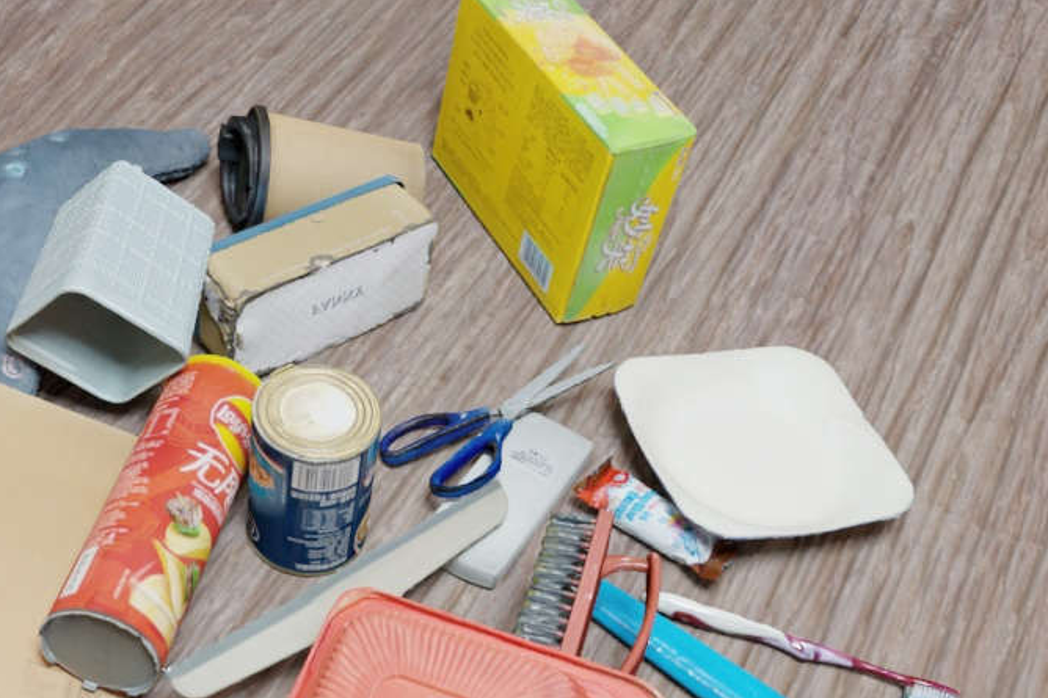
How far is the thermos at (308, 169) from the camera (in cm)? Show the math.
Edges: (220, 185), (422, 148)
Actual size across the line of sight ~ 14.9 cm
Size in pixels = sqrt((422 - 220)**2 + (185 - 148)**2) = 205 px
Focal length ~ 1440 px
Distance from the camera = focal length * actual size / size in pixels = 1440 * 14.9 / 205 = 104.7 cm
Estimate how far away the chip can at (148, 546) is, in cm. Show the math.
Edges: (243, 366), (84, 685)
Actual size across the line of sight ~ 20.6 cm
Size in pixels = sqrt((243 - 84)**2 + (685 - 366)**2) = 356 px
Distance from the camera = focal length * actual size / size in pixels = 1440 * 20.6 / 356 = 83.3 cm
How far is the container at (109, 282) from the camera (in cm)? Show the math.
Edges: (165, 186), (78, 387)
Actual size across the line of sight ~ 13.6 cm
Size in pixels = sqrt((165 - 78)**2 + (387 - 186)**2) = 219 px
Distance from the camera = focal length * actual size / size in pixels = 1440 * 13.6 / 219 = 89.4 cm
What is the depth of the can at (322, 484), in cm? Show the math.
Edges: (321, 367), (305, 576)
Actual size across the line of sight ~ 12.3 cm
Size in pixels = sqrt((321 - 305)**2 + (576 - 367)**2) = 210 px
Distance from the camera = focal length * actual size / size in pixels = 1440 * 12.3 / 210 = 84.3 cm
